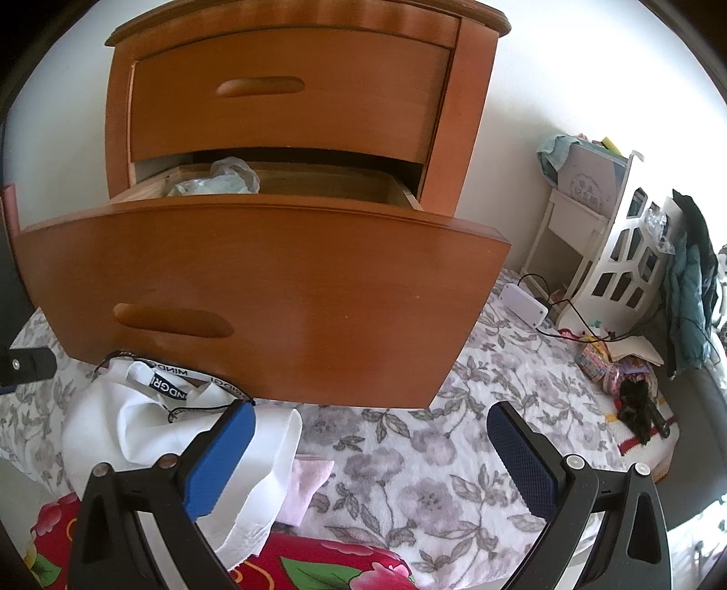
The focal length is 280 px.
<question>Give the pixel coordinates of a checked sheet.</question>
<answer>Not in the image</answer>
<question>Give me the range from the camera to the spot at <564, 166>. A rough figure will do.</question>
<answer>48 cm</answer>
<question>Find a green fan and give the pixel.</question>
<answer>Green fan not visible</answer>
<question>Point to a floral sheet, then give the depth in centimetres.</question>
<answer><431, 454>, 30 cm</answer>
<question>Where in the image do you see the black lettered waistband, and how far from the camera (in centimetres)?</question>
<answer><168, 386>, 16 cm</answer>
